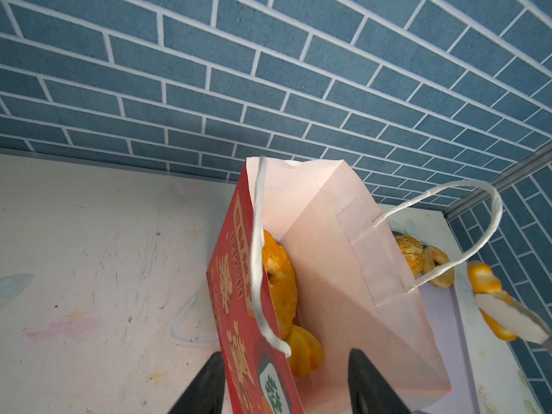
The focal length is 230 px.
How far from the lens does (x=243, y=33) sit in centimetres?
32.1

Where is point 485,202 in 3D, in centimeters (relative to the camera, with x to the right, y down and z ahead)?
(67.9, -1.1, 72.4)

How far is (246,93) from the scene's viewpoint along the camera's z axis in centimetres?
38.5

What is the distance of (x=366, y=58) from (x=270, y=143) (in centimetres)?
20.7

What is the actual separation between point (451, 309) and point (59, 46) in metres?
0.878

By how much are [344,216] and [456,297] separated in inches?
22.59

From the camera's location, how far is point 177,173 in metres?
0.509

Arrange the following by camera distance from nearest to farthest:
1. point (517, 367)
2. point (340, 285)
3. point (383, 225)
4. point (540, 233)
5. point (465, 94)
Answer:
point (383, 225)
point (340, 285)
point (465, 94)
point (517, 367)
point (540, 233)

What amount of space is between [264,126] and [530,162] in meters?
0.738

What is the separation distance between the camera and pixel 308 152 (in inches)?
19.94

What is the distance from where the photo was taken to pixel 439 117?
0.471 meters

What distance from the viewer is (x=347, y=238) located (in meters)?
0.251

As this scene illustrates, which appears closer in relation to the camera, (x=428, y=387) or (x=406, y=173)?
(x=428, y=387)

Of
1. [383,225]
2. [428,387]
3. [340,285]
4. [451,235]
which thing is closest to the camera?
[428,387]

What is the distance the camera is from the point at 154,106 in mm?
389

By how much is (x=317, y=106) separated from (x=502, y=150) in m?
0.540

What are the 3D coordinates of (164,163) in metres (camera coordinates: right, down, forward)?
(-0.224, -0.080, 0.485)

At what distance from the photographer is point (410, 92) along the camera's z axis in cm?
41.8

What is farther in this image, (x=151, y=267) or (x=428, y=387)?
(x=151, y=267)

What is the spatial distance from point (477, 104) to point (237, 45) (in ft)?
1.521

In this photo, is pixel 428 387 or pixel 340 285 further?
pixel 340 285

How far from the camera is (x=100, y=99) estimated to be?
0.372m

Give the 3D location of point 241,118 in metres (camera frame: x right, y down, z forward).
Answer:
(-0.059, -0.141, 0.421)
